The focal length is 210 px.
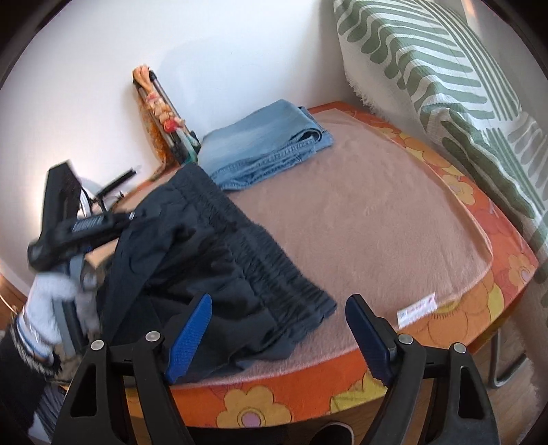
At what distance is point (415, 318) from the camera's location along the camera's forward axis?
13.8 centimetres

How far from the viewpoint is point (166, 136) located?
1.430 feet

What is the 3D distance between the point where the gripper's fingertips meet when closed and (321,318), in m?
0.05

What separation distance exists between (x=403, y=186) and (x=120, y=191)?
2.559 ft

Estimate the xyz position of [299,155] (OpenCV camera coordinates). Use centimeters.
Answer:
(3.7, -12.5, 31.8)

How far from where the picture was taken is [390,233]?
0.665 ft

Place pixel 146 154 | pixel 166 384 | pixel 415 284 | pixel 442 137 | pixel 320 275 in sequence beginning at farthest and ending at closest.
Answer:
1. pixel 146 154
2. pixel 442 137
3. pixel 320 275
4. pixel 415 284
5. pixel 166 384

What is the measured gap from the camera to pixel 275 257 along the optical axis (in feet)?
0.68

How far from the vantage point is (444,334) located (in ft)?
0.40

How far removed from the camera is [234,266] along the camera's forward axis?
0.672ft

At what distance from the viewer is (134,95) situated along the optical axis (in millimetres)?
386

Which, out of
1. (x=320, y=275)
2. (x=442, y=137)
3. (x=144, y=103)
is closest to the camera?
(x=320, y=275)

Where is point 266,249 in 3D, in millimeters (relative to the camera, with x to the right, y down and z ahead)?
(-10, 15, 215)

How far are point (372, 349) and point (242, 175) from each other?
0.29 metres

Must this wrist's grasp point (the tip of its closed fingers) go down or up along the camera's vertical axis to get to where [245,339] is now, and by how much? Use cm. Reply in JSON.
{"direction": "down", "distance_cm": 4.5}

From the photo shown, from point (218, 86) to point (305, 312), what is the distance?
58.0 cm

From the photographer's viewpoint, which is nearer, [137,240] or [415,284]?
[415,284]

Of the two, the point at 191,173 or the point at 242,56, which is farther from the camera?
the point at 242,56

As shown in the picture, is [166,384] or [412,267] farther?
[412,267]

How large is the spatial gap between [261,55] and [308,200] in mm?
467

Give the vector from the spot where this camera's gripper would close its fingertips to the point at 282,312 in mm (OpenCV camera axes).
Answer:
(3, 27, 36)

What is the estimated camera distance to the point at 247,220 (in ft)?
0.80

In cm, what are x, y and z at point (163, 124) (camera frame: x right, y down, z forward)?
(-27.4, -27.0, 41.0)

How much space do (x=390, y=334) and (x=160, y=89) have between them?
603mm

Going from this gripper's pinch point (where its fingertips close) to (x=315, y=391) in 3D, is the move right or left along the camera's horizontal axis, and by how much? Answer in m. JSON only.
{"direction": "right", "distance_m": 0.030}

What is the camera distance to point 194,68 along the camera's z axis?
1.309 ft

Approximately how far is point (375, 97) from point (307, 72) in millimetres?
217
